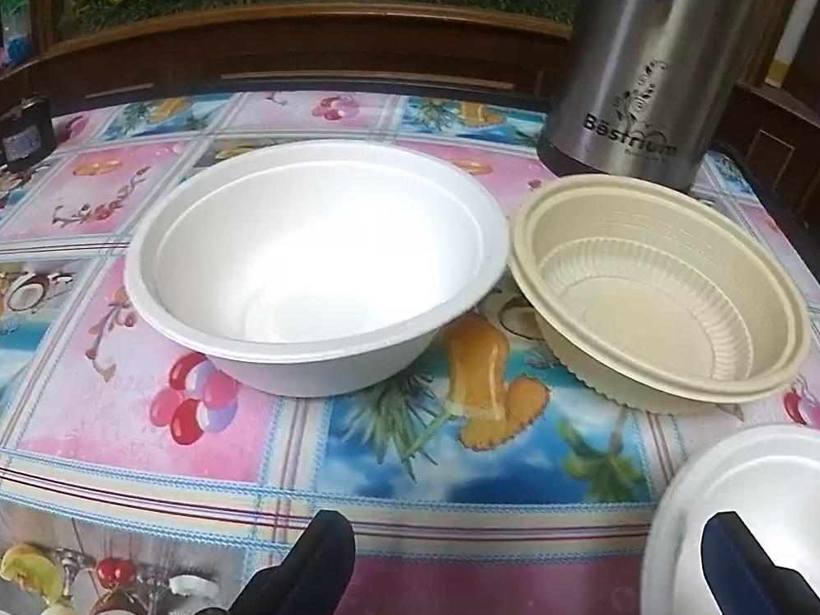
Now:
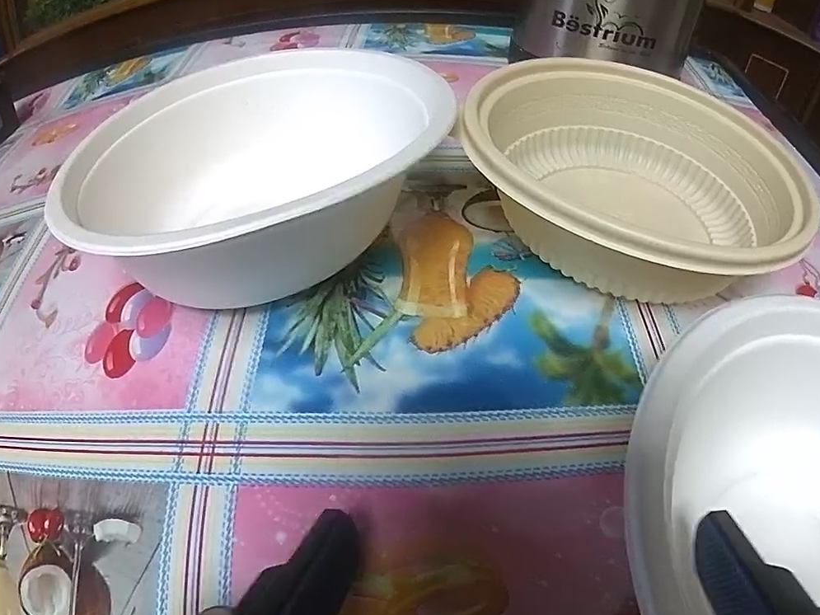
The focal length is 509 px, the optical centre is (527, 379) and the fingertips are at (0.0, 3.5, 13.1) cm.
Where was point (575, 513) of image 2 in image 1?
[593, 591]
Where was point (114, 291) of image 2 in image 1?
[176, 357]
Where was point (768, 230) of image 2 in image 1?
[764, 348]
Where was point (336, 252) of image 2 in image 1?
[398, 362]
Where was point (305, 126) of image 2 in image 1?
[360, 220]
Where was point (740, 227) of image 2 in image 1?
[740, 341]
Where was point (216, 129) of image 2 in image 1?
[277, 209]
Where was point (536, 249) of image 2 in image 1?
[564, 361]
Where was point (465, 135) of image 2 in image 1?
[512, 262]
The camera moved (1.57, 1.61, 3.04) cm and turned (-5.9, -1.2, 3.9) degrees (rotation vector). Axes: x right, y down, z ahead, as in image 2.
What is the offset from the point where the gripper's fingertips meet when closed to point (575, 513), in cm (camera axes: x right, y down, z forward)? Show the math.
Same point in image 1: (593, 591)
Lens distortion: too large to triangulate
Estimated depth ≈ 12.8 cm
Right of the camera ≈ 1.3 cm
Down from the camera ≈ 3.5 cm
From the fingertips = (right, down, depth) - fingertips = (1.3, 3.5, 12.8) - (0.0, 3.5, 13.1) = (1.3, 0.0, -0.3) cm
Between the fingers? yes
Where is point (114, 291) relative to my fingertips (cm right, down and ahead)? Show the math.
Same point in image 1: (176, 357)
Lens distortion: too large to triangulate
Estimated depth ≈ 14.4 cm
Right of the camera ≈ -15.7 cm
Down from the camera ≈ -3.3 cm
From the fingertips = (right, down, depth) - fingertips = (-15.7, -3.3, 14.4) - (0.0, 3.5, 13.1) = (-15.7, -6.8, 1.3) cm
Between the fingers? no
